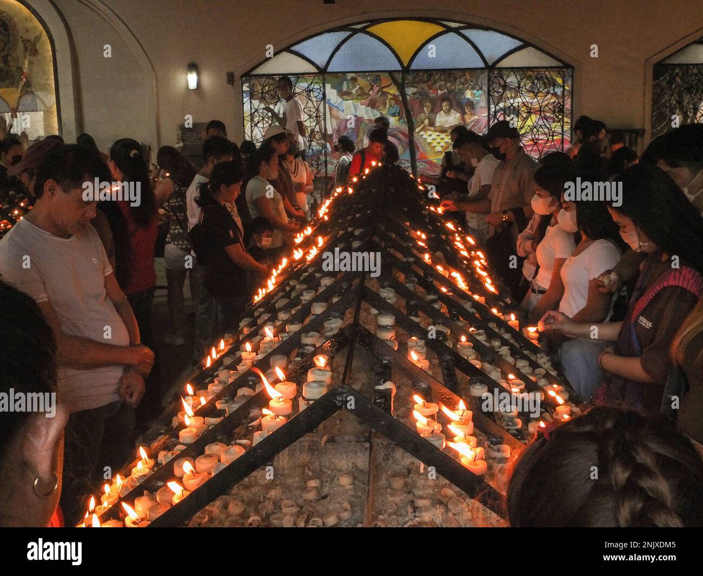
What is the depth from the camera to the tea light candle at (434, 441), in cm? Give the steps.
Edges: (421, 434), (442, 449)
Physical size across the view ≈ 6.1 cm
Apparent size = √((442 − 421)² + (449 − 434)²) = 26 px
Focal length ≈ 710 px
Distance = focal length × physical size / apparent size = 710 × 6.1 / 26 = 166.6 cm
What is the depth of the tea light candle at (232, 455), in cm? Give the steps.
Edges: (220, 462), (242, 446)
Physical size across the view ≈ 6.8 cm
Apparent size = √((242 − 220)² + (462 − 446)²) = 27 px
Distance = focal length × physical size / apparent size = 710 × 6.8 / 27 = 178.8 cm
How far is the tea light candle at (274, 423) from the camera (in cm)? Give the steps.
Edges: (261, 421), (286, 421)
Physical size across the view ≈ 6.5 cm
Apparent size = 286 − 261 = 25 px
Distance = focal length × physical size / apparent size = 710 × 6.5 / 25 = 184.6 cm
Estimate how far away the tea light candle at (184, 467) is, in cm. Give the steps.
Edges: (173, 468), (194, 468)
Physical size across the view ≈ 5.5 cm
Apparent size = 194 − 173 = 21 px
Distance = focal length × physical size / apparent size = 710 × 5.5 / 21 = 186.0 cm
